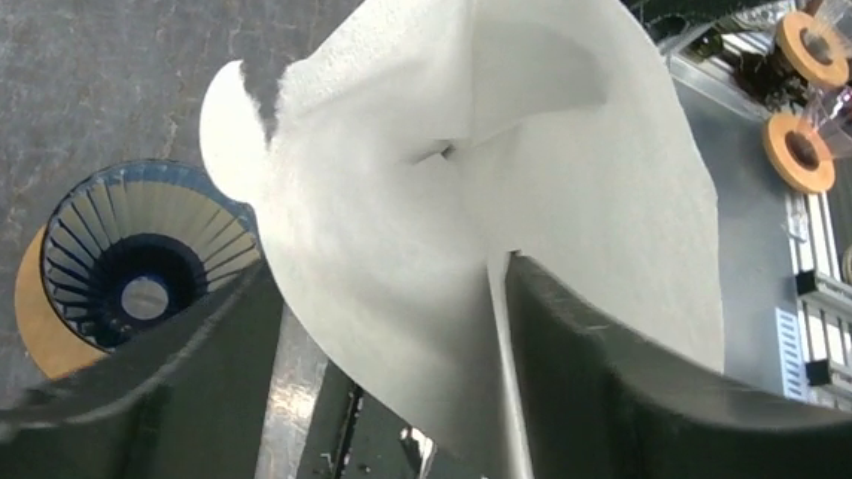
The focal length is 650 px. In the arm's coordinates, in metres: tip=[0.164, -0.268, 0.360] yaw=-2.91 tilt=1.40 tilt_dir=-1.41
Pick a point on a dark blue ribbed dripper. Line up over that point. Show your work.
Dark blue ribbed dripper: pixel (131, 265)
Where the gripper would land: (196, 448)
Error right in the image ≈ -0.061 m
Error up in the image ≈ 0.073 m
Image right, in the arm's axes = (cos(yaw), sin(yaw)) = (cos(-2.91), sin(-2.91)) = (-0.973, -0.230)
Image up, in the arm's axes = (-sin(yaw), cos(yaw)) = (0.230, -0.973)
Move = error right × image right + error up × image up = -0.061 × (-0.973, -0.230) + 0.073 × (0.230, -0.973) = (0.076, -0.057) m
Goal = tip + move = (0.164, -0.268) + (0.076, -0.057) = (0.240, -0.325) m
Length of the move = √(0.076² + (-0.057)²) = 0.095 m
Lined up before moving (within 0.02 m)? 0.095 ≥ 0.02, so no
